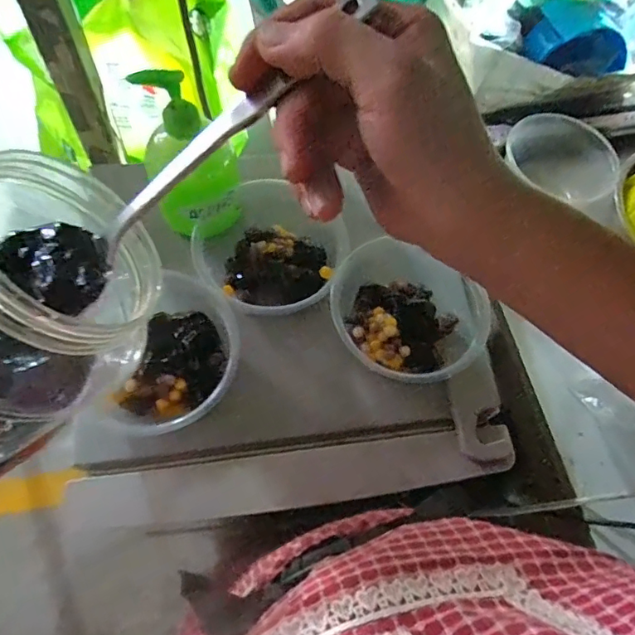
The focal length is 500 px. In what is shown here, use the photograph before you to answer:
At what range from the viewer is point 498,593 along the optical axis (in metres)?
0.246

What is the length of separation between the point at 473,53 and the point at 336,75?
563mm

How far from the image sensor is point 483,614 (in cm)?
23.2

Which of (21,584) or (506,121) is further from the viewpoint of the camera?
(21,584)

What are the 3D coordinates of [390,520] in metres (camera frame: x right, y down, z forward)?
(0.056, 0.156, 0.383)

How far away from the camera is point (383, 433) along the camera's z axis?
451 mm

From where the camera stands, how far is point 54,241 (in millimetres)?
256

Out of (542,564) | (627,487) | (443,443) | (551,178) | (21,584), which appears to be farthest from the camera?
(21,584)

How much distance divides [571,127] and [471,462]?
45.9 centimetres

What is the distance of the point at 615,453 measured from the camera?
21.08 inches

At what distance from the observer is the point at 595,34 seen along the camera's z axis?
2.099 ft

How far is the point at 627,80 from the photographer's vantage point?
0.717m

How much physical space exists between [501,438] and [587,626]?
9.27 inches

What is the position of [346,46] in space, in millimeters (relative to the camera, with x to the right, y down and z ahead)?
(11, -104, 191)

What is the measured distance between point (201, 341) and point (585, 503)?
1.377ft

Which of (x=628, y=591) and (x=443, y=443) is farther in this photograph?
(x=443, y=443)

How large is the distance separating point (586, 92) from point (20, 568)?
4.381ft

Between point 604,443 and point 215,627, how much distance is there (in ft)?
1.412

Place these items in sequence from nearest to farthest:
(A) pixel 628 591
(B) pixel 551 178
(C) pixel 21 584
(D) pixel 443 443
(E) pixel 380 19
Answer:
(E) pixel 380 19 < (A) pixel 628 591 < (D) pixel 443 443 < (B) pixel 551 178 < (C) pixel 21 584

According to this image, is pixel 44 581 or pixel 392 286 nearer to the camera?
pixel 392 286

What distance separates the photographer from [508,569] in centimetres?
25.2

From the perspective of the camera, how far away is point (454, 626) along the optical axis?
0.744ft

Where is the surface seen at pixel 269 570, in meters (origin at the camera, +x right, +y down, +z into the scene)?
(-0.035, 0.187, 0.369)
